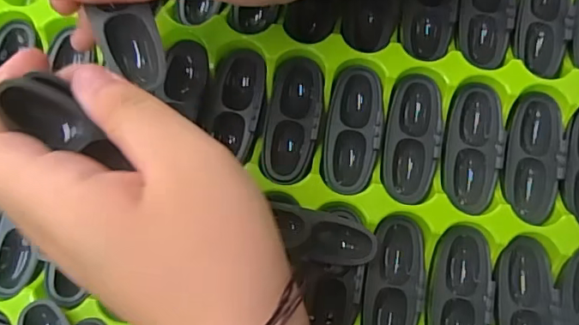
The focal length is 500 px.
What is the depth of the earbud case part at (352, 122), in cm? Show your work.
Endpoints: (362, 66), (344, 194)
True size ≈ 6.7 cm
Apparent size = √((362 - 344)² + (194 - 66)²) = 129 px
Distance from the camera = focal length × true size / apparent size = 500 × 6.7 / 129 = 26.0 cm
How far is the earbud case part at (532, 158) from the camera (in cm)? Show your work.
Endpoints: (541, 93), (525, 222)
True size ≈ 6.6 cm
Apparent size = √((541 - 525)² + (222 - 93)²) = 130 px
Distance from the camera = focal length × true size / apparent size = 500 × 6.6 / 130 = 25.4 cm
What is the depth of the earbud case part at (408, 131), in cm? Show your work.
Endpoints: (422, 75), (404, 204)
True size ≈ 6.7 cm
Apparent size = √((422 - 404)² + (204 - 75)²) = 130 px
Distance from the camera = focal length × true size / apparent size = 500 × 6.7 / 130 = 25.8 cm
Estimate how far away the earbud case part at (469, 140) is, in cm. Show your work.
Endpoints: (480, 83), (466, 213)
True size ≈ 6.7 cm
Apparent size = √((480 - 466)² + (213 - 83)²) = 131 px
Distance from the camera = focal length × true size / apparent size = 500 × 6.7 / 131 = 25.6 cm
